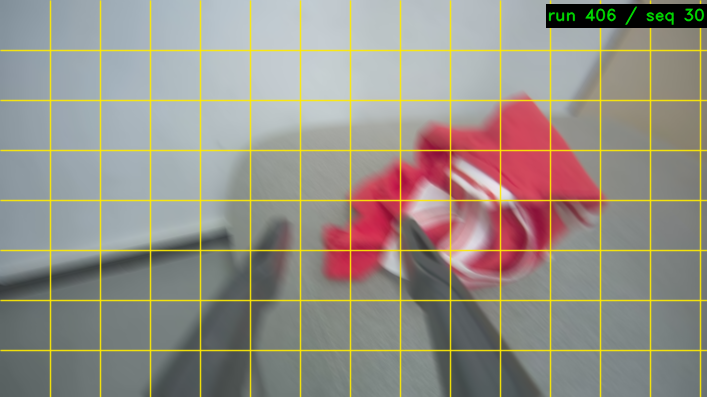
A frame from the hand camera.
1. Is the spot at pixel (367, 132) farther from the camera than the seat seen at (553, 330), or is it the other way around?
The spot at pixel (367, 132), I'd say.
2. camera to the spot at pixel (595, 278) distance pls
It's roughly 0.207 metres from the lens.
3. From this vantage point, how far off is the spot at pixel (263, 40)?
The depth is 0.416 metres.
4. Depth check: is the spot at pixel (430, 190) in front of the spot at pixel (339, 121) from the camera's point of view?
yes
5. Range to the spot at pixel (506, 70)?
Close to 0.701 metres.
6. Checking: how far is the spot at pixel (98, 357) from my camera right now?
About 0.405 metres from the camera.
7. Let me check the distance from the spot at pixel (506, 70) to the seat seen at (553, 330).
~0.728 metres
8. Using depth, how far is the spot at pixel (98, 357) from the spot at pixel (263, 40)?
~0.561 metres
